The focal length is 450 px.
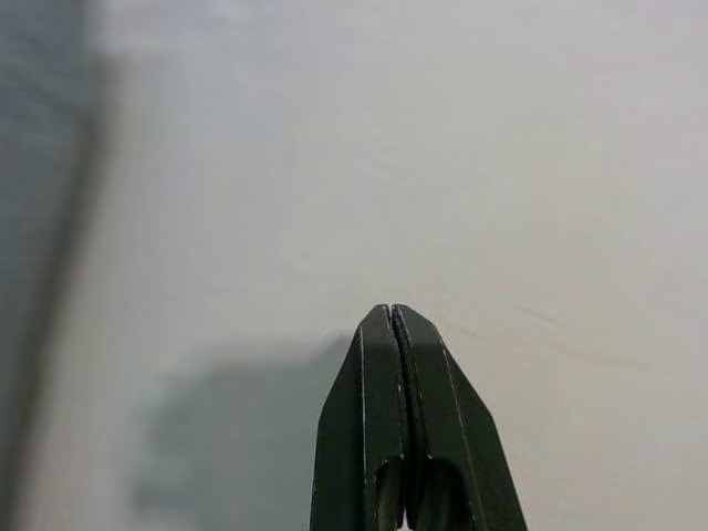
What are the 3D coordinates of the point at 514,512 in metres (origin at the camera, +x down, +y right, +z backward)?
(0.035, 0.022, -0.061)

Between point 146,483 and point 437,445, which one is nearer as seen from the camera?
point 437,445

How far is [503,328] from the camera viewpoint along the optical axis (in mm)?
124

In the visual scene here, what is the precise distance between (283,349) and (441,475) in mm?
69

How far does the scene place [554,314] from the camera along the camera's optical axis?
4.90 inches

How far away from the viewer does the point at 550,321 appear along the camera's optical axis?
12.4 cm

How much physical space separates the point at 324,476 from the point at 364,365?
20 mm

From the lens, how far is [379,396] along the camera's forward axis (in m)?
0.072

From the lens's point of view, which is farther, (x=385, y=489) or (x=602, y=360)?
(x=602, y=360)

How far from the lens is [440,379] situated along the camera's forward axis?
0.246 ft

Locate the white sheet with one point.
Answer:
(465, 166)

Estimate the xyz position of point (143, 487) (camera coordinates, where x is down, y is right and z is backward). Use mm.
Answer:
(60, -55, -116)

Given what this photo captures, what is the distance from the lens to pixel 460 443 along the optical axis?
0.066 metres

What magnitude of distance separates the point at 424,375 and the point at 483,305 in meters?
0.059

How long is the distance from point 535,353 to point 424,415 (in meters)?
0.064

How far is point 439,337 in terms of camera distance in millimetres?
87

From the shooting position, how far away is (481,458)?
0.212 ft
